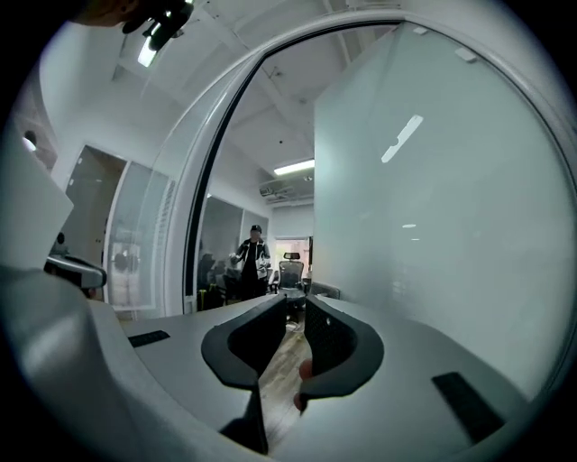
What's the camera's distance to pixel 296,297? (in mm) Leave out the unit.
2307
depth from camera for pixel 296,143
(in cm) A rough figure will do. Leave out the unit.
253
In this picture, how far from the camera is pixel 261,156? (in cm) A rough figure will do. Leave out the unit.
299
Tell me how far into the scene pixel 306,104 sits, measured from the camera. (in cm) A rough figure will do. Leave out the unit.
165
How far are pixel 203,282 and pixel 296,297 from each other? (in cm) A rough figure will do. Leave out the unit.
186
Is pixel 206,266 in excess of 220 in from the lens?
no
